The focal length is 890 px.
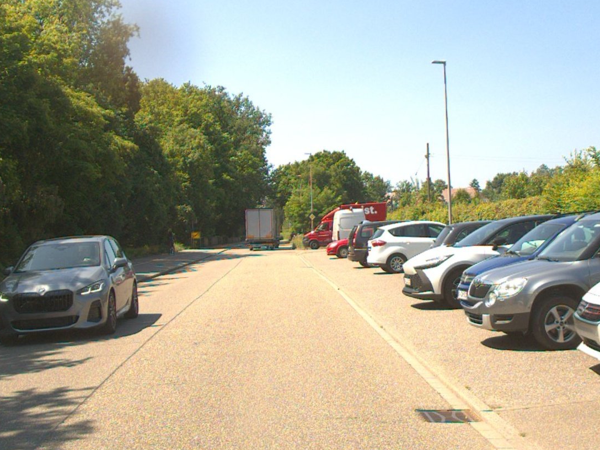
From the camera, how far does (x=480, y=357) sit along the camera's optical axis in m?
10.7

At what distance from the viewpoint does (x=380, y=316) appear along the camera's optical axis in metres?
15.9

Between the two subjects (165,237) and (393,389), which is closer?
(393,389)

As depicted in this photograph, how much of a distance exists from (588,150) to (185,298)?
1343 centimetres

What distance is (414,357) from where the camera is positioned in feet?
36.5

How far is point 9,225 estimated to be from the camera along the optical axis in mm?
37645

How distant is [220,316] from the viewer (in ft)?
52.8

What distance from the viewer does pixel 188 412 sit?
25.2 ft

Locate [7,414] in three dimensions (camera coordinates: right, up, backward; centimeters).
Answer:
(-257, -159, -781)

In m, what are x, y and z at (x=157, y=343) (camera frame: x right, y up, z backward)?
(-1.98, -1.57, -12.42)

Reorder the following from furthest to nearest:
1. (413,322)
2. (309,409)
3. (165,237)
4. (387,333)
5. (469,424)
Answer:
(165,237)
(413,322)
(387,333)
(309,409)
(469,424)

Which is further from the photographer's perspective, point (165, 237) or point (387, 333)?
point (165, 237)

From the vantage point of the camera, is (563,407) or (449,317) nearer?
(563,407)

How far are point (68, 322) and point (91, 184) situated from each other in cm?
3451

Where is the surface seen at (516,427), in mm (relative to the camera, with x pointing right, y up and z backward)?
(1725, -1533, -7091)

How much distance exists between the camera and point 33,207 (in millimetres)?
38443

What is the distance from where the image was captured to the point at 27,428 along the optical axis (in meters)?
7.24

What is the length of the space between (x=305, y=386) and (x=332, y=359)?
6.70 feet

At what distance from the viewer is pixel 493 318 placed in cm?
1130

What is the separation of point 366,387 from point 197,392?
1.68 m

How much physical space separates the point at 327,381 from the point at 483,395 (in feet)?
5.62

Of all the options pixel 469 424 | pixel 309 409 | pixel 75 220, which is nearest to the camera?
pixel 469 424

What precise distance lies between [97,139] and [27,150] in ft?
38.8
